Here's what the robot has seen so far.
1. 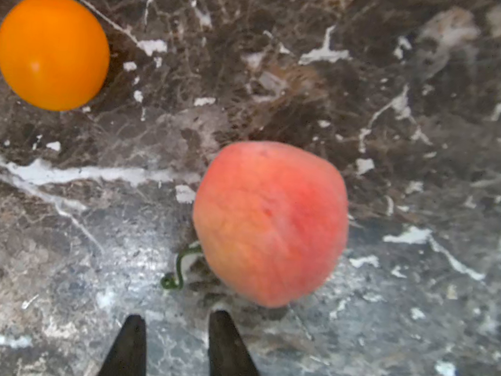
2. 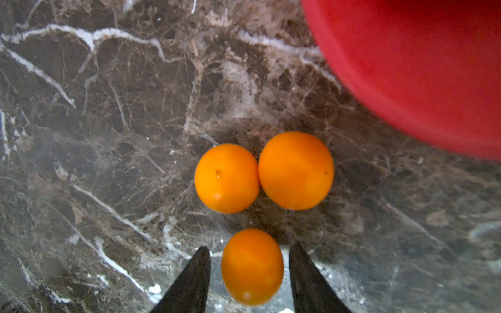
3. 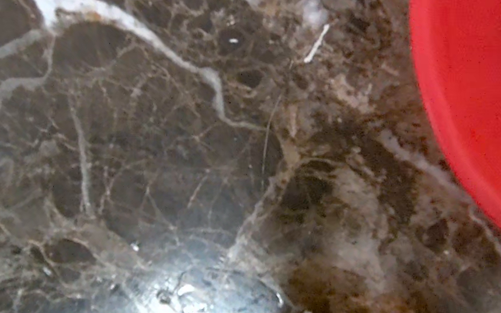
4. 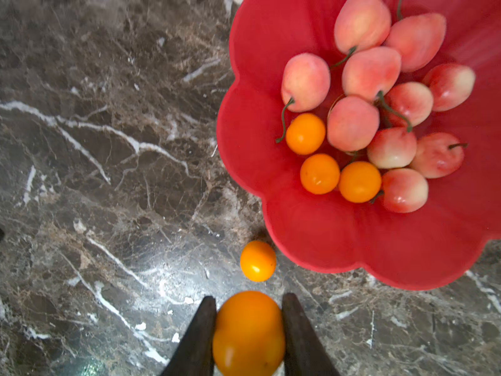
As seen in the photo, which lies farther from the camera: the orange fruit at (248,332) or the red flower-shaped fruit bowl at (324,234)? The red flower-shaped fruit bowl is further away.
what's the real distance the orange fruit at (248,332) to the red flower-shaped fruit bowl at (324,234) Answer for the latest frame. I'd say 11.6 centimetres.
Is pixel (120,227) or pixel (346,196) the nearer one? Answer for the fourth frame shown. Pretty sure it's pixel (346,196).
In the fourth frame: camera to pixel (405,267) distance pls I'd say 16.0 centimetres.
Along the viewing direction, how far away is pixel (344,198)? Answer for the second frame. The camera is 9.4 centimetres from pixel (344,198).
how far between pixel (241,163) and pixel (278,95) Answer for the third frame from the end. I'd say 4.2 centimetres.
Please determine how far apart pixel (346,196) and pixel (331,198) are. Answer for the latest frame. Close to 1.6 centimetres.
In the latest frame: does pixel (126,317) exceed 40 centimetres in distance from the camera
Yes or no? no
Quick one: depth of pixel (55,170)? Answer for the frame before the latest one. It's 13.3 centimetres away.
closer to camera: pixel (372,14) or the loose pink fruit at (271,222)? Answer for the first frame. It's the loose pink fruit at (271,222).
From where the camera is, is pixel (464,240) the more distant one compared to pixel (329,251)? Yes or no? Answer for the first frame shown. yes
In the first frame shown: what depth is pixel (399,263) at Roughly 12.2 centimetres from the viewpoint.
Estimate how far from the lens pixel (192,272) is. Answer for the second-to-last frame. Estimated at 13.2 centimetres.
